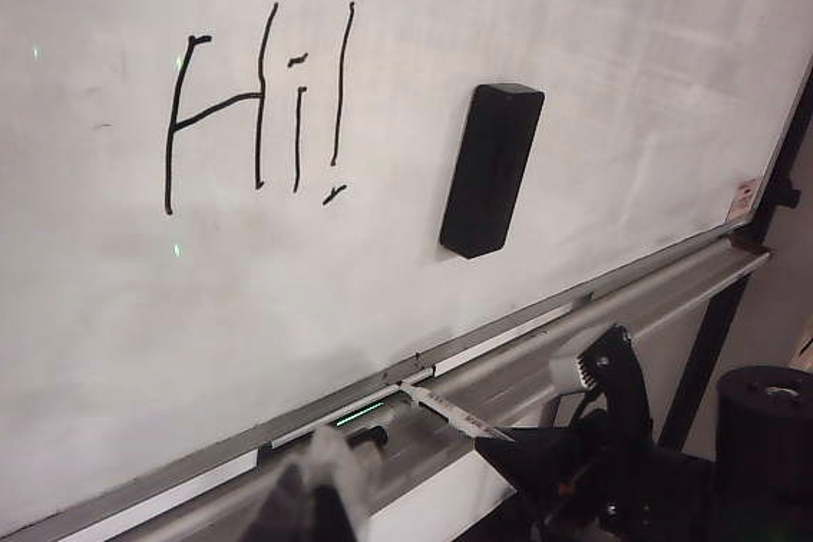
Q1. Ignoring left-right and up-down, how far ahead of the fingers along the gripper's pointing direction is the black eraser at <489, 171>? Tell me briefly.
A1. Roughly 347 millimeters ahead of the tips.

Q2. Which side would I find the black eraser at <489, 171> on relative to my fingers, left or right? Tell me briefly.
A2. Looks like right.

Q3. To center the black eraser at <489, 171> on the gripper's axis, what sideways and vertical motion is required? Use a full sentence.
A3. The gripper should go 91 millimeters to the right and 107 millimeters down.

